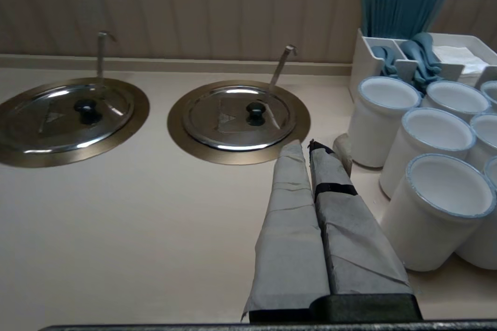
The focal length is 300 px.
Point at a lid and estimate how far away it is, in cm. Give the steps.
Pixel: (239, 119)
Opposite edges: (182, 117), (295, 117)
Size in pixels = 295 − 182 = 113 px
Actual size ≈ 24.9 cm
Distance from the camera = focal length × actual size ÷ size in pixels = 300 × 24.9 ÷ 113 = 66.1 cm
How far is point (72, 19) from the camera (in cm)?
70.0
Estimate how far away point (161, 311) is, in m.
0.388
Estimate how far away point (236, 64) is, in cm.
80.9
